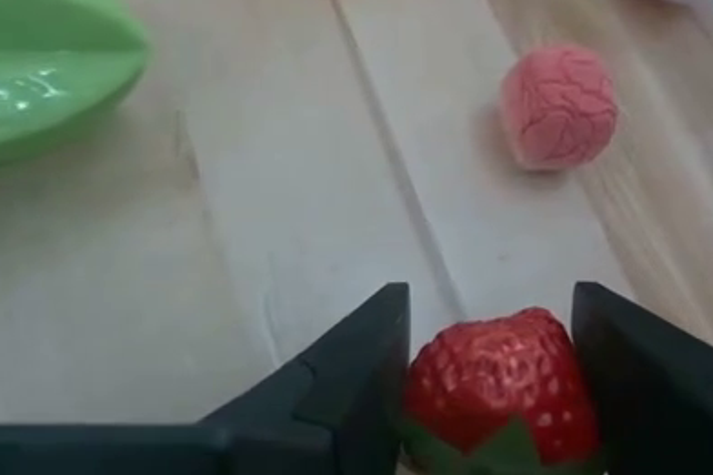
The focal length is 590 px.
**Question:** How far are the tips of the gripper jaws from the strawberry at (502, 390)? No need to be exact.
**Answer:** 1 in

